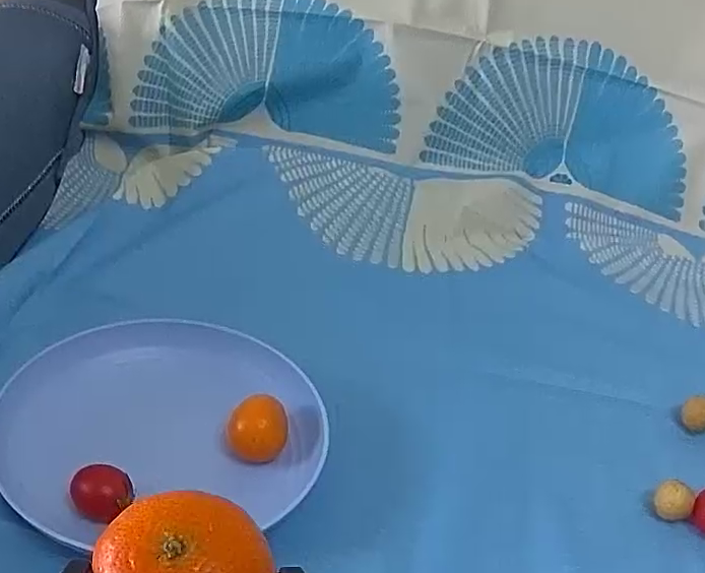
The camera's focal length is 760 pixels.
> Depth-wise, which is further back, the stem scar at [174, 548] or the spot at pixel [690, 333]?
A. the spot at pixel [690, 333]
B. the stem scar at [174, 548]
A
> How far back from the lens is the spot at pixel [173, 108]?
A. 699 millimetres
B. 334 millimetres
A
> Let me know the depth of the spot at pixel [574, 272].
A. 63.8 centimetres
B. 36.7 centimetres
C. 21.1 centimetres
A
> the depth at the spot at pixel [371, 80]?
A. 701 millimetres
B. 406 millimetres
A
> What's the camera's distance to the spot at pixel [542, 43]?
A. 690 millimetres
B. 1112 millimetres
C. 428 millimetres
A
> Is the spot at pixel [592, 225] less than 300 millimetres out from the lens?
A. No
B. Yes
A
